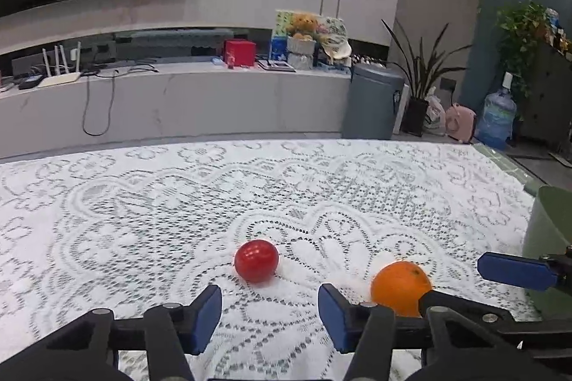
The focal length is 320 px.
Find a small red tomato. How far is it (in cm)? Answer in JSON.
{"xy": [257, 256], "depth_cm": 22.1}
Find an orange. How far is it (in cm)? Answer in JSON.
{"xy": [399, 285], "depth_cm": 19.8}
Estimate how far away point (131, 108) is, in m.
1.271
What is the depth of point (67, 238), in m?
0.245
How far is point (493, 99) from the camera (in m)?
1.829
